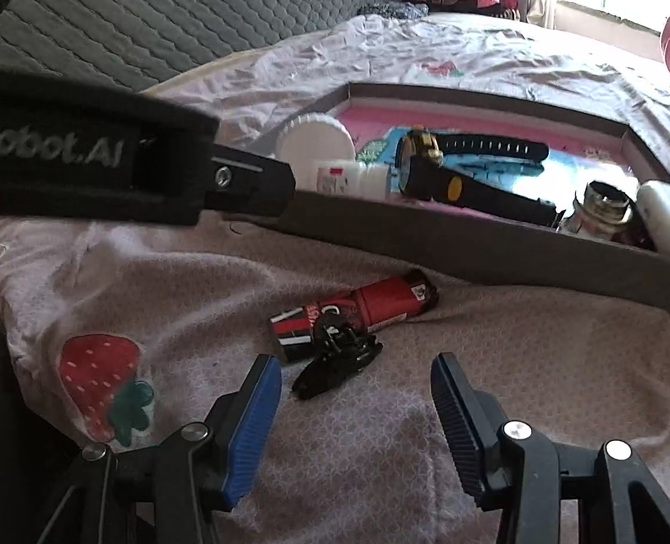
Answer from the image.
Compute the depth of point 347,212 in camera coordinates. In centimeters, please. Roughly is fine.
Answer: 17
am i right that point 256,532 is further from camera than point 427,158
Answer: No.
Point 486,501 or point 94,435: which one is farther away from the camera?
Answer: point 94,435
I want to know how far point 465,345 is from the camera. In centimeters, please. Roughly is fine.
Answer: 14
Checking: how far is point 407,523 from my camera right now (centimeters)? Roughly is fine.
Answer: 9
